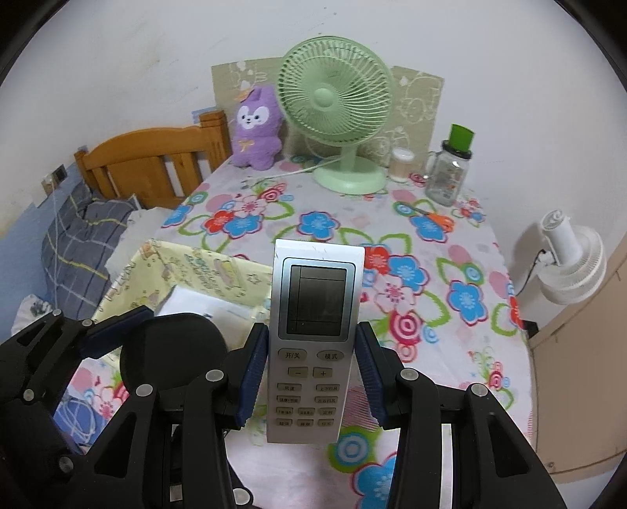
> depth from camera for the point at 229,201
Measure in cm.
I'd estimate 47.5 cm.
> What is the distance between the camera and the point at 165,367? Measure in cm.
Looks like 10.3 cm.
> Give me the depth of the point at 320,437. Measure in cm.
Looks like 12.0 cm.
